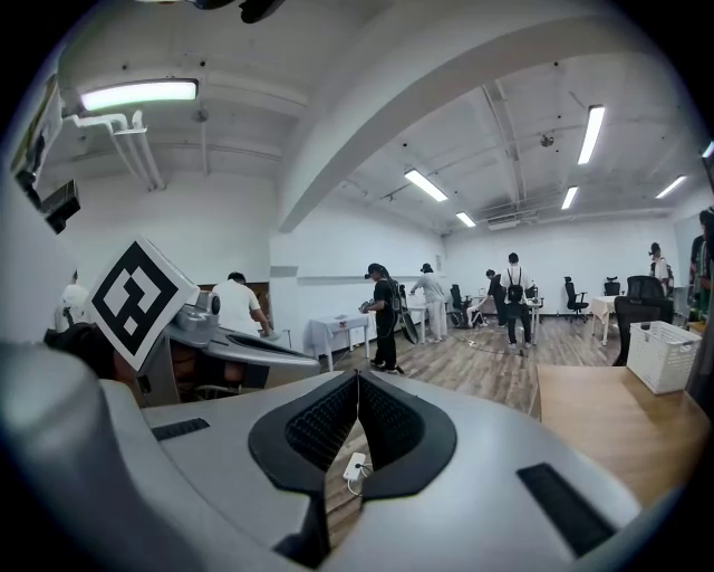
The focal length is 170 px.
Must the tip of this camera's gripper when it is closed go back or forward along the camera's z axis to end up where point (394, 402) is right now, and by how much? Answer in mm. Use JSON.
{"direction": "back", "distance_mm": 33}

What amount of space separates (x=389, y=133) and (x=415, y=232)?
408.6cm

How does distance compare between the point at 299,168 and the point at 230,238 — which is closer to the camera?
the point at 299,168

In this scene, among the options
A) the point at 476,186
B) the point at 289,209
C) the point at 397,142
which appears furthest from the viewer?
the point at 476,186

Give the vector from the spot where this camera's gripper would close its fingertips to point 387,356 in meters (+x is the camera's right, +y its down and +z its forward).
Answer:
(0.387, 0.872, 2.071)

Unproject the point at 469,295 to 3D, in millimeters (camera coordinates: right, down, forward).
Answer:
(3723, 230, 5148)

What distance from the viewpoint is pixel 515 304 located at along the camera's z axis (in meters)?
2.244

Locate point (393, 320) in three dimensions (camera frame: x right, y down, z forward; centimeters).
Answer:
(41.8, 39.0, 205.4)

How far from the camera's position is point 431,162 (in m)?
2.446

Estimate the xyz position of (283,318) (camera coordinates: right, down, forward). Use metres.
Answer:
(-1.079, 0.431, 2.262)

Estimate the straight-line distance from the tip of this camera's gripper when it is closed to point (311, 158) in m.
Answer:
1.702

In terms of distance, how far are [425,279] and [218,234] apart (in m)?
3.585

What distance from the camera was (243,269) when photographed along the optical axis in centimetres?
195.1

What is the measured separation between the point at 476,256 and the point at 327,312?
5.124m

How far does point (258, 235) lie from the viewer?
2049 millimetres

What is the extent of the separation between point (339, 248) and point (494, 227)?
4.785 m

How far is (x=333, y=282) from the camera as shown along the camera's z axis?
9.600 feet

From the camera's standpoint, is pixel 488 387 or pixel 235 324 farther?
pixel 488 387

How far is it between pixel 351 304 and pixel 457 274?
432.7 centimetres

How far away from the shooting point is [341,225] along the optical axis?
2.974 m

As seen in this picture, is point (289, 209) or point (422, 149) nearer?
point (289, 209)

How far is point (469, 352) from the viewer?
2565 mm

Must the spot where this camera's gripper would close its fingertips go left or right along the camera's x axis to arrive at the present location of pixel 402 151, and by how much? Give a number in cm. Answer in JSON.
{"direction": "right", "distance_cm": 68.2}

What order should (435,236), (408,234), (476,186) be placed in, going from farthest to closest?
(435,236) > (408,234) > (476,186)

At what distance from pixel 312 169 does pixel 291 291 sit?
164.2 cm

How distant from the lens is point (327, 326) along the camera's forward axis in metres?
2.304

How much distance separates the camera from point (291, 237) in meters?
2.290
